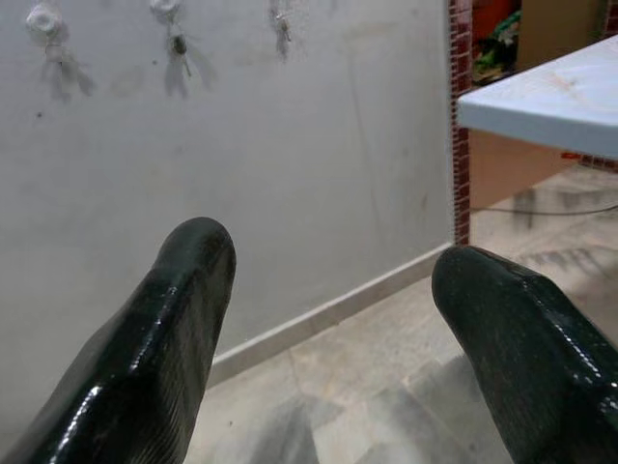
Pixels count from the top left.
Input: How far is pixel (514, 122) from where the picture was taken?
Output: 0.580 metres.
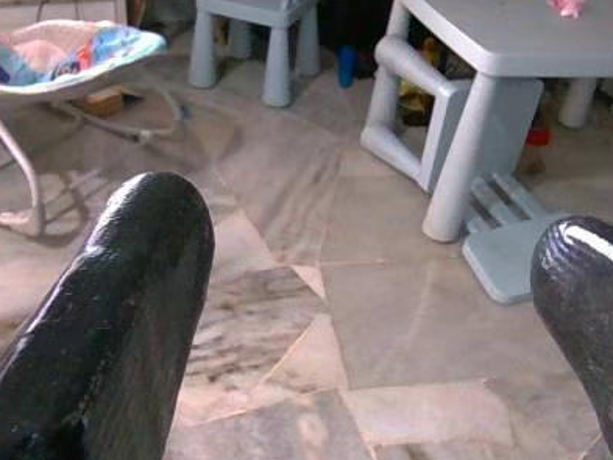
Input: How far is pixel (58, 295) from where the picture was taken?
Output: 0.071 metres.
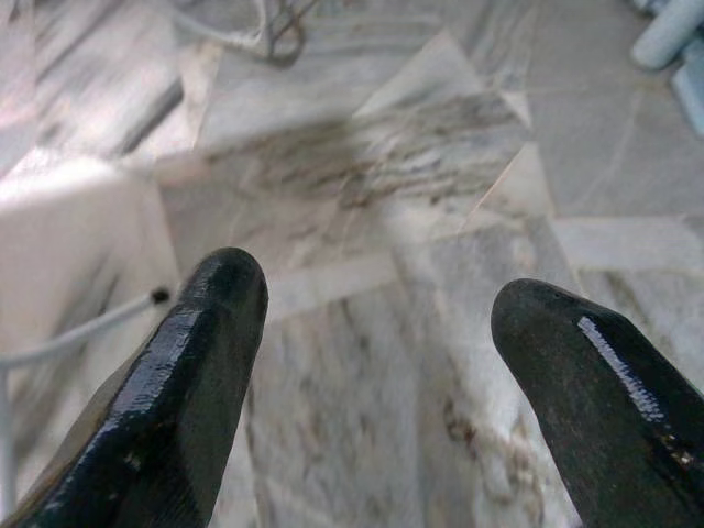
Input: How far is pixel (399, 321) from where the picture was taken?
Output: 0.782 metres.
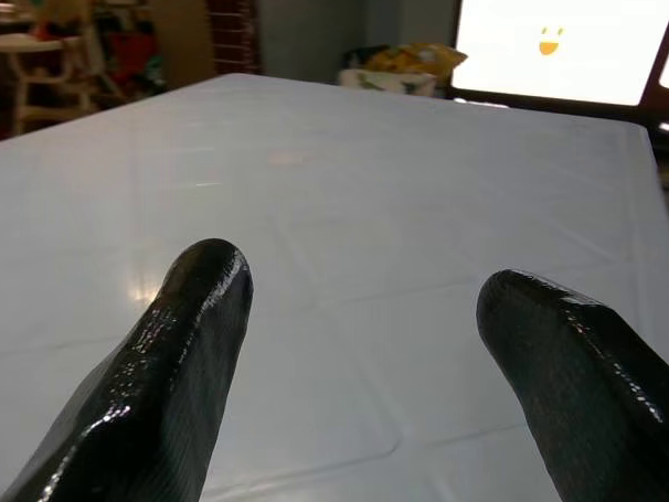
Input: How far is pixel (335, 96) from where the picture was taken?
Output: 0.892 metres.
